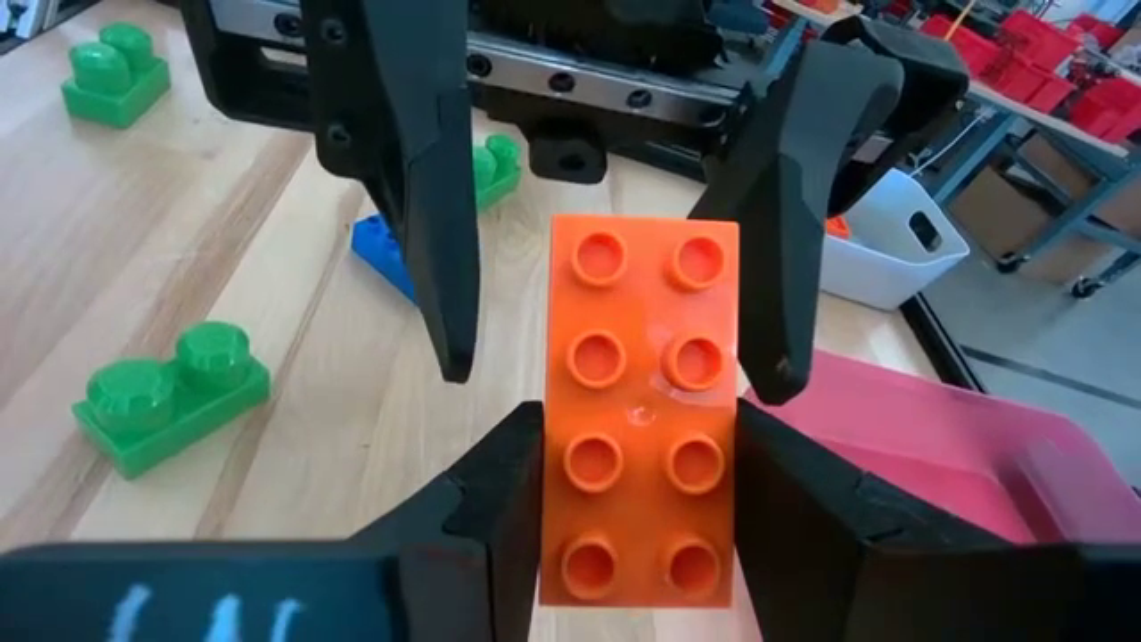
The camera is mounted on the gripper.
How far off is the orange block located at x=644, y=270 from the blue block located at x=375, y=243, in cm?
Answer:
Somewhere around 26.6 centimeters.
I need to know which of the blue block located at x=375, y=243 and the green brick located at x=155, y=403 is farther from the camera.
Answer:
The farther one is the blue block.
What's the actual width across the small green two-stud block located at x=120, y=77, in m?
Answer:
0.057 meters wide.
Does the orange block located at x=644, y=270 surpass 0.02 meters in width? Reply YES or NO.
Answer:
YES
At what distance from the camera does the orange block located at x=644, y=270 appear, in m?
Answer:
That's 0.096 meters.
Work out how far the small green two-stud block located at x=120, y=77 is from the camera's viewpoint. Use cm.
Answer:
Around 33.4 centimeters.
